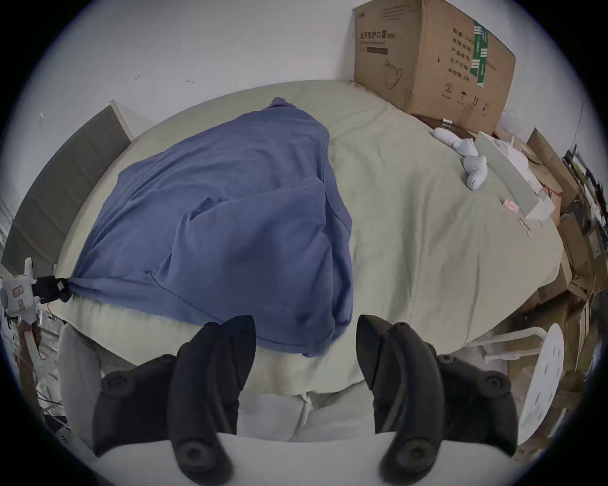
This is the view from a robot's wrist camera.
Q1. Point [327, 156] or point [401, 125], which one's closer?
A1. Point [327, 156].

Q2. I need to know if point [421, 159] is closer than 20 cm to the camera.
A2. Nope.

Q3. So how much further back is point [279, 182] than point [394, 306], then? Give it in cm.
A3. Approximately 8.8 cm.

Q4. What's the spatial distance between point [327, 156] and point [421, 159]? Give it in cm.
A4. Approximately 18.9 cm.

Q5. For this image, determine the depth of point [312, 290]. Give it in cm.
A5. Approximately 18.8 cm.

Q6. Along the viewing direction, how far away is point [288, 246]? Give it in cm.
A6. Approximately 20.3 cm.

Q7. dist point [288, 246] to point [394, 306]? Give it in cm.
A7. Approximately 12.9 cm.

Q8. how far is it point [401, 125] to point [312, 290]
Give it in cm.
A8. Approximately 46.3 cm.

